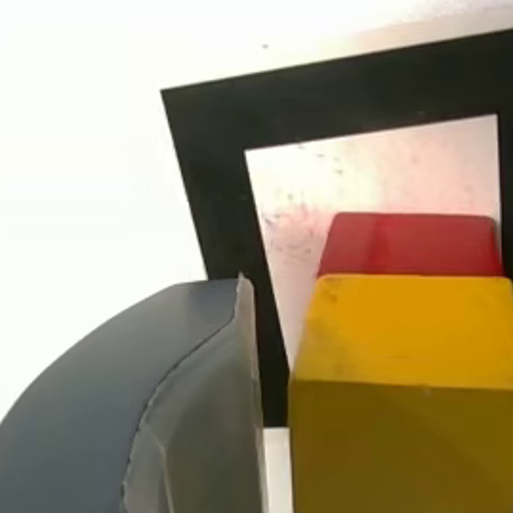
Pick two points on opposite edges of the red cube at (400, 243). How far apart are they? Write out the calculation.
Actual size ≈ 3.9 cm
Edges: (327, 243), (497, 245)
Size in pixels = √((497 - 327)² + (245 - 243)²) = 170 px
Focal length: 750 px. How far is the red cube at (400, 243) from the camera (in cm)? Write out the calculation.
Depth = focal length × actual size / size in pixels = 750 × 3.9 / 170 = 17.2 cm
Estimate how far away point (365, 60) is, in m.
0.172
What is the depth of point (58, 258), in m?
0.218
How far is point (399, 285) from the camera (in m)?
0.151
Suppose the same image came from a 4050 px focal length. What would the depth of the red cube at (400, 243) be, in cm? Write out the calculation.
Depth = focal length × actual size / size in pixels = 4050 × 3.9 / 170 = 92.9 cm
